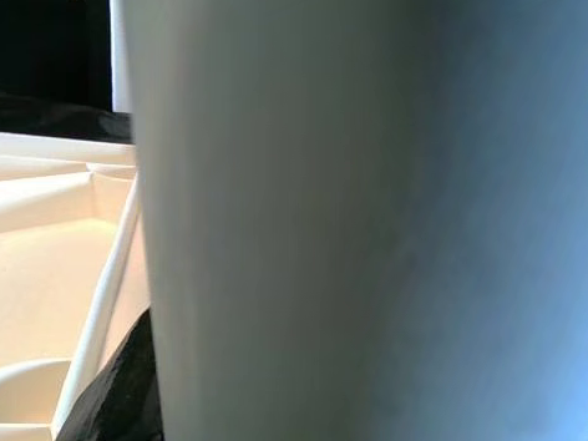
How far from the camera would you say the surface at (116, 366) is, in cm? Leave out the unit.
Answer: 6.7
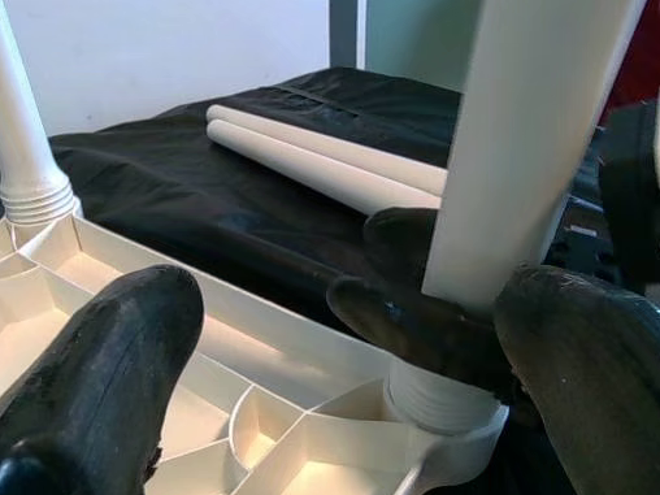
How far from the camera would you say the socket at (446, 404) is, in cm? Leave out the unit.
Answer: 19.7
